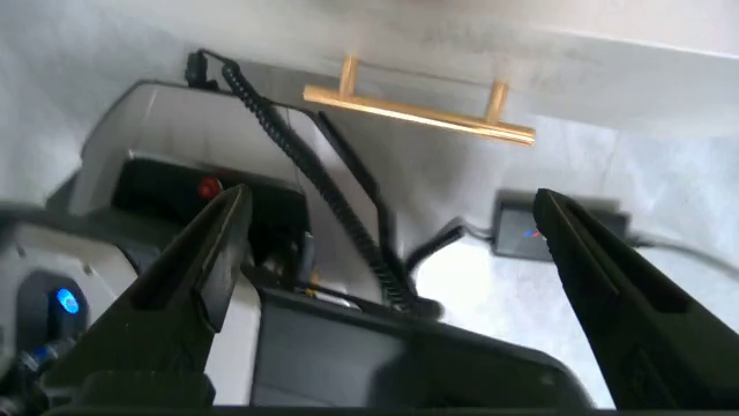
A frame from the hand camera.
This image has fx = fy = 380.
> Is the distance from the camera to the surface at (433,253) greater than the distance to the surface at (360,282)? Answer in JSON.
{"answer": true}
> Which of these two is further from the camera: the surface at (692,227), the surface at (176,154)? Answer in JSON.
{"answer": "surface at (692,227)"}
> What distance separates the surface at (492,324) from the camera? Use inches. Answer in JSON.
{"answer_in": 30.5}
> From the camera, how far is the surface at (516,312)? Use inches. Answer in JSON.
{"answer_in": 29.7}
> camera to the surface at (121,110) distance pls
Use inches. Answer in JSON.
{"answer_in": 20.8}
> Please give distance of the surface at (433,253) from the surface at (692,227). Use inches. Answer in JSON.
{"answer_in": 17.7}
